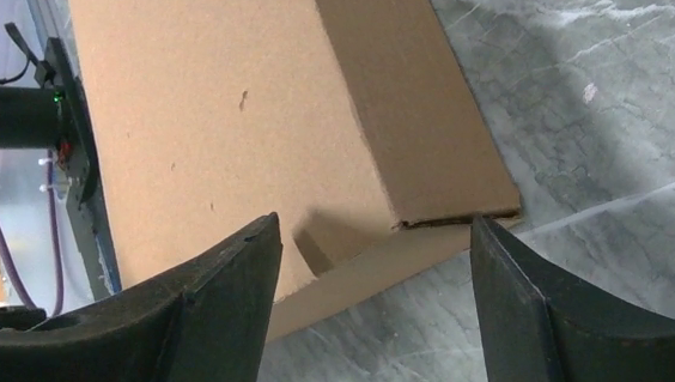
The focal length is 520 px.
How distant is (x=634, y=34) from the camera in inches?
5.33

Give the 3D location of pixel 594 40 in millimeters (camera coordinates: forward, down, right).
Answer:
(144, -45, 76)

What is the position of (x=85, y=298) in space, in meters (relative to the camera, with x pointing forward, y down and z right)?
(0.570, 0.110, -0.257)

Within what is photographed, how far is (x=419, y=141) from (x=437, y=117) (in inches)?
0.63

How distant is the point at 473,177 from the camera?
157 millimetres

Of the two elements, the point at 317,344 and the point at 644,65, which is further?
the point at 317,344

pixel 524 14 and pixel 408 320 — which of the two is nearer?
pixel 524 14

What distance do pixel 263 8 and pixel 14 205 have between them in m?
0.818

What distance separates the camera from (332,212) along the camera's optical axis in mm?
148

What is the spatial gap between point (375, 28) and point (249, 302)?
9.3 centimetres

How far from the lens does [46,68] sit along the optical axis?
0.587 metres

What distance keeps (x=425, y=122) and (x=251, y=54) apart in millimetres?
64

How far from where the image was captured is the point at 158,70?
0.228 metres

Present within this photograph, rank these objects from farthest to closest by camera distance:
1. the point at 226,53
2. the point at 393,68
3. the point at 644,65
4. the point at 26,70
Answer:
the point at 26,70 → the point at 226,53 → the point at 393,68 → the point at 644,65

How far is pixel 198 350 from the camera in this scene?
0.091 m

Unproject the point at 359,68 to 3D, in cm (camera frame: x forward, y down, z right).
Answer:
(14.9, -3.5, 0.7)

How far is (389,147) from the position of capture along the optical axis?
0.141 metres

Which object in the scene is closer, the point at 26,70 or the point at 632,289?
the point at 632,289

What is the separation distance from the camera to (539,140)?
0.161m

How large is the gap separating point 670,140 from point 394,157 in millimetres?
75

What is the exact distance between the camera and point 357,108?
0.141 m

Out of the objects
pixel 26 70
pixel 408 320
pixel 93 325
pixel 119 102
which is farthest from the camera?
pixel 26 70

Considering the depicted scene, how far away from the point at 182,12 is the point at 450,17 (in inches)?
4.22
